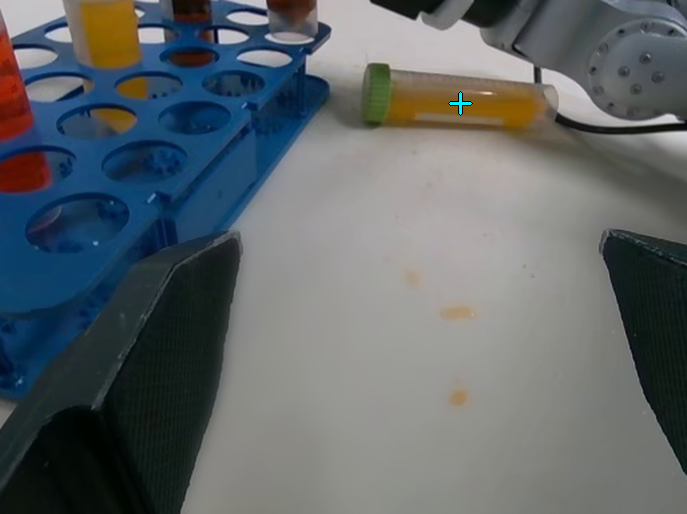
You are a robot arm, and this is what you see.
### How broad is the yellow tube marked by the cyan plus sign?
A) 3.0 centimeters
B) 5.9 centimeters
A

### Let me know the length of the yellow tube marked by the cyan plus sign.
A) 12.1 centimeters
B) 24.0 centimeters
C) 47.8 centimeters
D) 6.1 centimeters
A

